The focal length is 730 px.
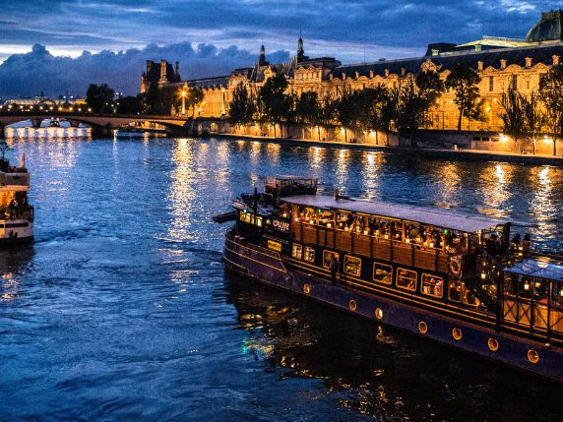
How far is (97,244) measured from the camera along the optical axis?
44.7 meters

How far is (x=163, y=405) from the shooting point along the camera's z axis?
21.5m

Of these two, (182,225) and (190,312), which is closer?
(190,312)

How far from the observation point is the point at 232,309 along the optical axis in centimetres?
3128

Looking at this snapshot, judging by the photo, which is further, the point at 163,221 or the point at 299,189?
the point at 163,221

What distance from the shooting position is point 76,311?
3078cm

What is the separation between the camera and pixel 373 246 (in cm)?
2878

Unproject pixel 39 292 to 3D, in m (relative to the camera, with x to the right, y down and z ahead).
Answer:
(-10.84, 3.68, 33.93)

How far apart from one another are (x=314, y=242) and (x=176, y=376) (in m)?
10.2

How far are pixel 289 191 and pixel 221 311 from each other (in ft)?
32.5

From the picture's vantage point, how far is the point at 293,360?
2537cm

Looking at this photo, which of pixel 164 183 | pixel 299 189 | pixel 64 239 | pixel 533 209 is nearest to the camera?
pixel 299 189

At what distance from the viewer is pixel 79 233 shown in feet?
159

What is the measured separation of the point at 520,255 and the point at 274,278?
39.1 feet

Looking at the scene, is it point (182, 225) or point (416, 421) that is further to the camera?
point (182, 225)

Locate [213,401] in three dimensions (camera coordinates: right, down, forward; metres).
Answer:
(-2.00, 5.64, 21.87)

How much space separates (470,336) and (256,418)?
8244mm

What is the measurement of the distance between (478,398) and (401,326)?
5.81 metres

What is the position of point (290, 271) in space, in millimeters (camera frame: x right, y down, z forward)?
(432, 2702, 32946)

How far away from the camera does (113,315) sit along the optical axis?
3024cm

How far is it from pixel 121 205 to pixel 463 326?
42.2 metres

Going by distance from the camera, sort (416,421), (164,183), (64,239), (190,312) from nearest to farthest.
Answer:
(416,421), (190,312), (64,239), (164,183)

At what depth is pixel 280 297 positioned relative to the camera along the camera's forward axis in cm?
3300
